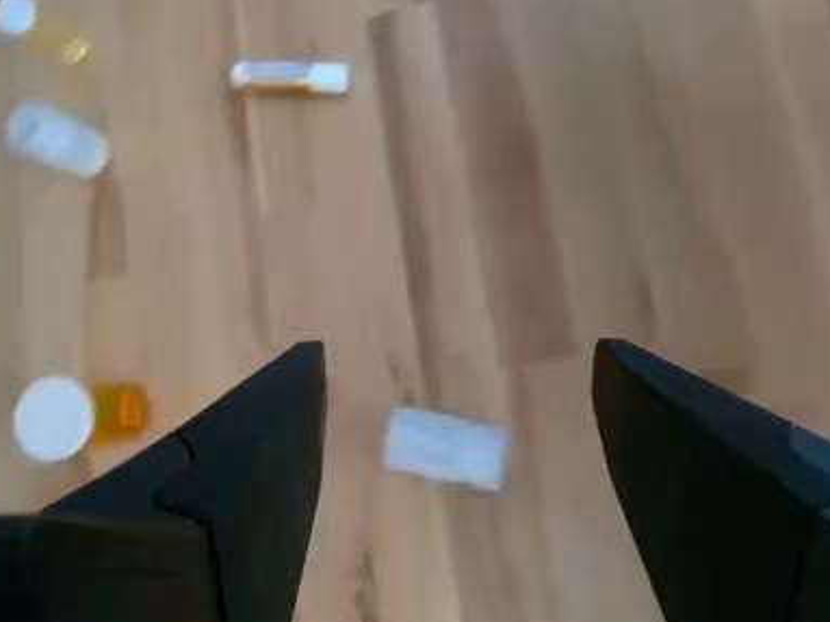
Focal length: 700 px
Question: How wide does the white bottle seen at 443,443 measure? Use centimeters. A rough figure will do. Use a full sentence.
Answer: A grasp on the white bottle seen at 443,443 requires a jaw opening of about 4 cm.

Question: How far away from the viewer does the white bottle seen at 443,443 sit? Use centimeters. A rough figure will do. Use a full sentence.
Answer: The z-distance from the camera to the white bottle seen at 443,443 is 36 cm.

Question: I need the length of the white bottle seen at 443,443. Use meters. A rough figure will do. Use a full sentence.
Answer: The object referred to as the white bottle seen at 443,443 is roughly 0.06 m long.

